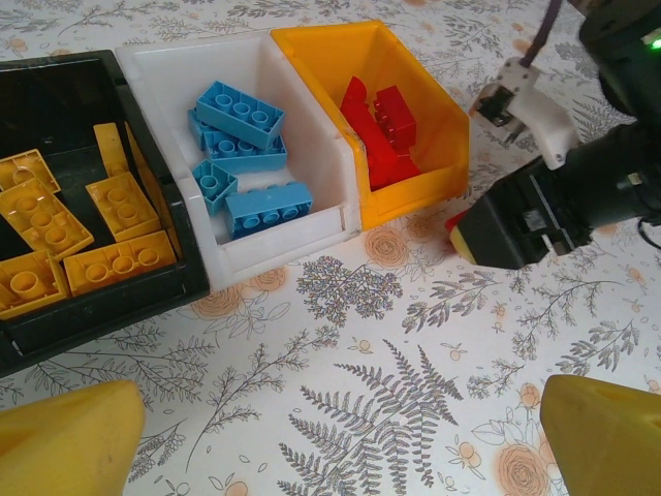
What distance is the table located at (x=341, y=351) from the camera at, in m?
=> approximately 0.292 meters
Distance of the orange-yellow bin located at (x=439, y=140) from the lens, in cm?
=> approximately 36.1 centimeters
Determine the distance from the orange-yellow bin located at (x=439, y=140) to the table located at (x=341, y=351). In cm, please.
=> approximately 20.6 centimeters
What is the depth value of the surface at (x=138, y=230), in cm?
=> approximately 27.8 centimeters
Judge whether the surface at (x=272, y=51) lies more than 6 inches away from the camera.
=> yes
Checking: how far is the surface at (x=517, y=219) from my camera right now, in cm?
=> approximately 27.8 centimeters
